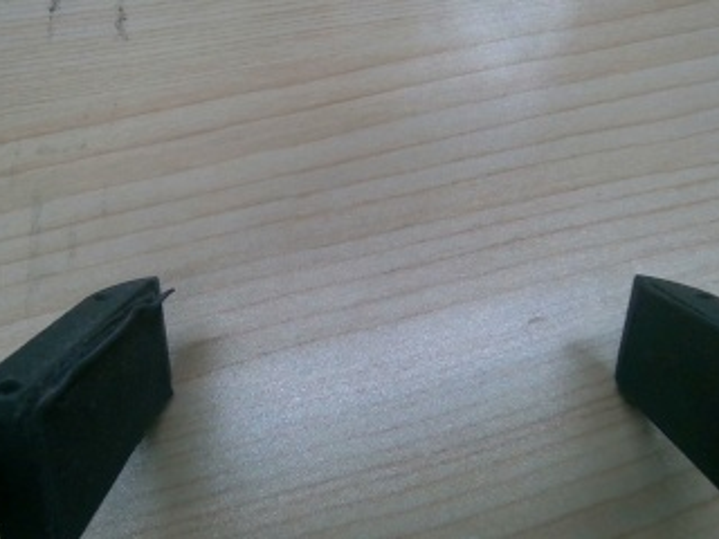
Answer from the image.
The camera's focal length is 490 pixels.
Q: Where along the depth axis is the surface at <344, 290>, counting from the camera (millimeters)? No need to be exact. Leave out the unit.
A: 110
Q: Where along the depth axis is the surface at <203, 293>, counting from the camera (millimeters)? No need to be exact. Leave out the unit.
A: 109
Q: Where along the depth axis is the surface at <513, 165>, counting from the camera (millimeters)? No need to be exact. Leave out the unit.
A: 127
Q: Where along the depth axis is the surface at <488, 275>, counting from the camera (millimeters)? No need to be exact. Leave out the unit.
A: 113
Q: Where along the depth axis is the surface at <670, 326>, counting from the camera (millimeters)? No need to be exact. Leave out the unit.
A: 73
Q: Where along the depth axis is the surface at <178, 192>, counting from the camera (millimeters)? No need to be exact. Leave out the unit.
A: 121
